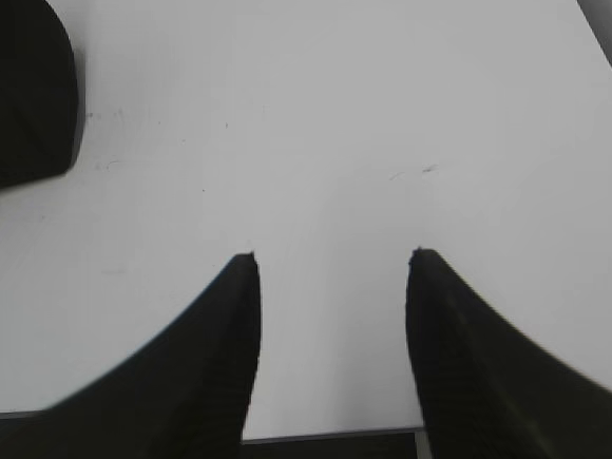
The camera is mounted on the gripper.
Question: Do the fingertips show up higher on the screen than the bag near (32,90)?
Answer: no

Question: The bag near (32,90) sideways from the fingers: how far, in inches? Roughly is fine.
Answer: 8 in to the left

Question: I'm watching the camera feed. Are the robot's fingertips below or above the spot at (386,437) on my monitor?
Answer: above

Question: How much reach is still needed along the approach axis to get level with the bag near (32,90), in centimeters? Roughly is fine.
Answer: approx. 26 cm

